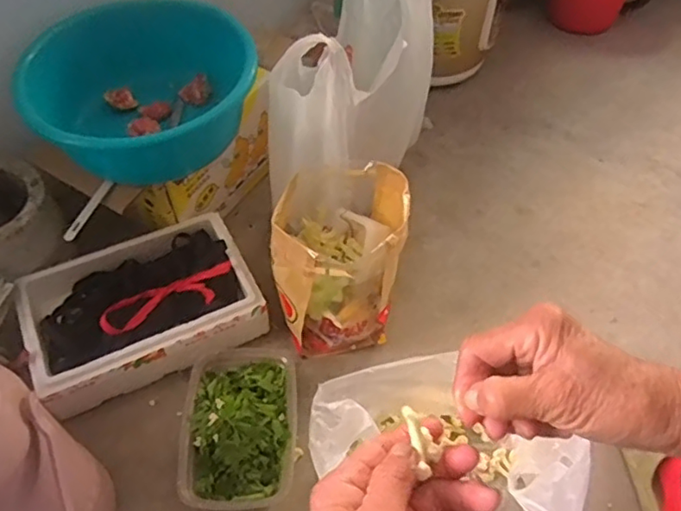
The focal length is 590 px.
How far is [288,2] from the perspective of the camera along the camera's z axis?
46.73 inches

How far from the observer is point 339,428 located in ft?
2.14

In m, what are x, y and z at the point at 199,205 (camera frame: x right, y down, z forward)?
(-0.223, -0.080, 0.942)

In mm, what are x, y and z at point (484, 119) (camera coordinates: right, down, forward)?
(292, -275, 1203)

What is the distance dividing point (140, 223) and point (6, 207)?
0.629 feet

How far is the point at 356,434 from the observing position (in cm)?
64.7

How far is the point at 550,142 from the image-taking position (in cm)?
115.0

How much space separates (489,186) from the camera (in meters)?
1.07

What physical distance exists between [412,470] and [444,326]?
58.9cm

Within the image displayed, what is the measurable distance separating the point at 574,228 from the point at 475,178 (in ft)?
0.63

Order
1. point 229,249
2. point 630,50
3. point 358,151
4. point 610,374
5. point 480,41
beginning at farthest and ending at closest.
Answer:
point 630,50, point 480,41, point 358,151, point 229,249, point 610,374

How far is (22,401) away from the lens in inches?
20.08

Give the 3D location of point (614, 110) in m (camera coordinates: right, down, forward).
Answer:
(0.572, -0.303, 1.238)

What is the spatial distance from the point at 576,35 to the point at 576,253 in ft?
2.16

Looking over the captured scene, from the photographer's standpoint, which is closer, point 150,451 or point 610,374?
point 610,374

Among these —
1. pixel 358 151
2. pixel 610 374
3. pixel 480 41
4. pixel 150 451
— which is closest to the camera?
pixel 610 374

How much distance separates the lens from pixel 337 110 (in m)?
0.75

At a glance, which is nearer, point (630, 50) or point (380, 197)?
point (380, 197)

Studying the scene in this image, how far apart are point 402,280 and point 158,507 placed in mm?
471

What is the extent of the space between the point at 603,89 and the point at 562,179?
356mm

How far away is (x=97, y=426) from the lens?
2.632ft

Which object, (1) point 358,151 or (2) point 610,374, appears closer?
(2) point 610,374

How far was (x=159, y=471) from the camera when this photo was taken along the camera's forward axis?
2.539ft
